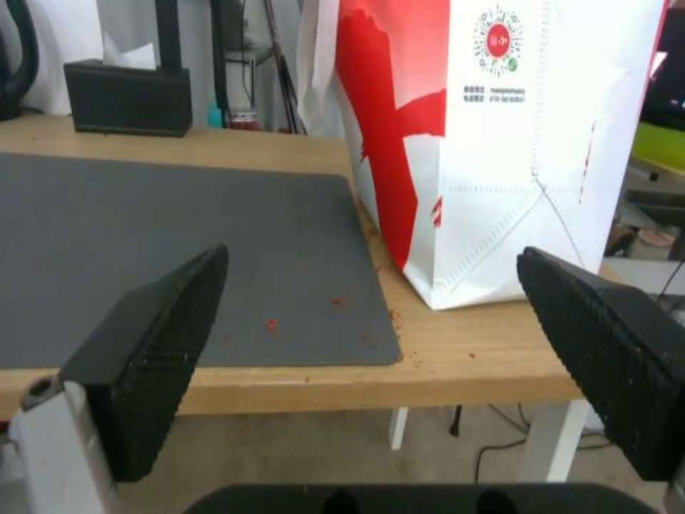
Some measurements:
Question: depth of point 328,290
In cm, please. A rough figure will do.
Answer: 36 centimetres

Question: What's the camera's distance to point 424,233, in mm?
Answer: 337 millimetres

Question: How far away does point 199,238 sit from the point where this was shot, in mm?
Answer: 420 millimetres

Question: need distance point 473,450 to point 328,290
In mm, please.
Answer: 1118 millimetres

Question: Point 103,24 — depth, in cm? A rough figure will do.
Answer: 76 centimetres

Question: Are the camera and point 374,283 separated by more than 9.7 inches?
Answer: yes

